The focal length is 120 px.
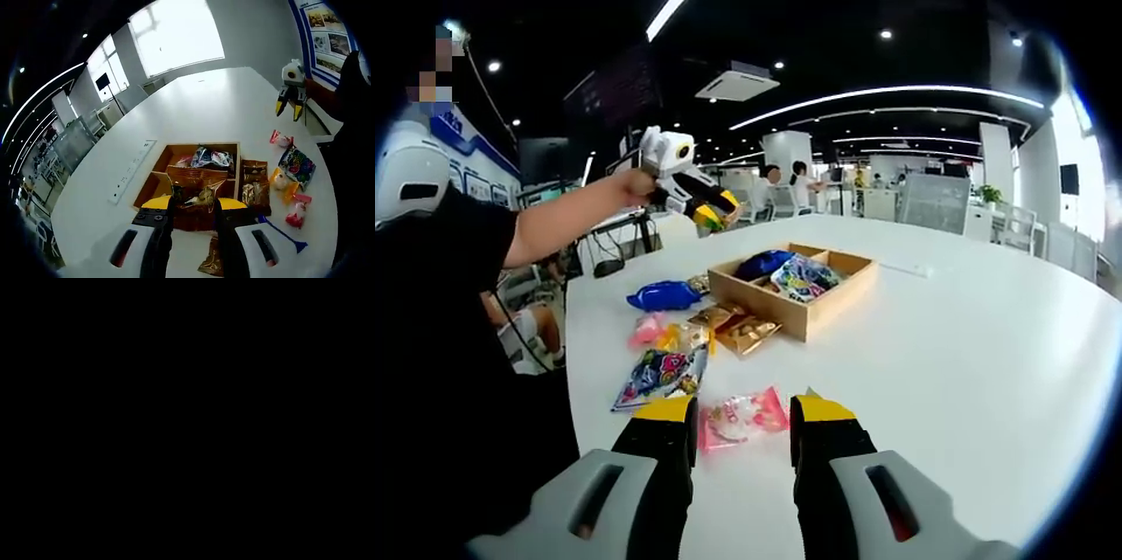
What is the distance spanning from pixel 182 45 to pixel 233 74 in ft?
4.936

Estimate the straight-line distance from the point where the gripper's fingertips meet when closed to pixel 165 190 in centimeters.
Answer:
17.0

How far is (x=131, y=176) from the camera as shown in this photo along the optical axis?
1.115ft

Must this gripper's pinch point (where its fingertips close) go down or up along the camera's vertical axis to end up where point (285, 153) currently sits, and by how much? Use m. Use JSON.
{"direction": "up", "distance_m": 0.021}

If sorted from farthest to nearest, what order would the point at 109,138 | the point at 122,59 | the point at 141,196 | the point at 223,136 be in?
the point at 122,59 > the point at 109,138 > the point at 223,136 > the point at 141,196

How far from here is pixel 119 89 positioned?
2.740 metres

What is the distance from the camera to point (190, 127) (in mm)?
463

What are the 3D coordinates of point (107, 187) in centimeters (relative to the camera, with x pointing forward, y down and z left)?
(32.7, 16.3, 29.7)

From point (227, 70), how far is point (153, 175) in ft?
5.130

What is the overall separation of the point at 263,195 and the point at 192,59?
2.450 m

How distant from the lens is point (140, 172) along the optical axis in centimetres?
34.7

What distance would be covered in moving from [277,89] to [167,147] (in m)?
2.389

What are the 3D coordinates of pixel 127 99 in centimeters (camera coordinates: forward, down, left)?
(131.9, -52.4, 81.4)

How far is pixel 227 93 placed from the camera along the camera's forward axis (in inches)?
25.81

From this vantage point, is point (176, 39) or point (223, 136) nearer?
point (223, 136)

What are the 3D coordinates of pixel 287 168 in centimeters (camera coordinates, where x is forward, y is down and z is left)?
(19.9, 6.1, -20.5)

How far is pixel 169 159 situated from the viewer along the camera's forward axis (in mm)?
345

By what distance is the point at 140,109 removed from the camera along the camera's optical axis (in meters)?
0.896

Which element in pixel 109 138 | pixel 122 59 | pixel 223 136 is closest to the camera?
pixel 223 136

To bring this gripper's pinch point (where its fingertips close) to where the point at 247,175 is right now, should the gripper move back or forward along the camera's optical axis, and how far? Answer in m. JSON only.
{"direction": "forward", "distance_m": 0.108}

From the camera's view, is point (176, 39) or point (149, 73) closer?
point (176, 39)

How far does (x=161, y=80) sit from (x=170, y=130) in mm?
2209

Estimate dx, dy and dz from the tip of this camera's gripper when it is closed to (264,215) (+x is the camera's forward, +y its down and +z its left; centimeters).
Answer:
(3.9, 8.8, -13.6)

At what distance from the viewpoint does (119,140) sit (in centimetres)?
57.8

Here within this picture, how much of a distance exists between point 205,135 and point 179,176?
0.953 feet

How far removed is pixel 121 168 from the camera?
0.387 m

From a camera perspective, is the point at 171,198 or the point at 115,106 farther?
the point at 115,106
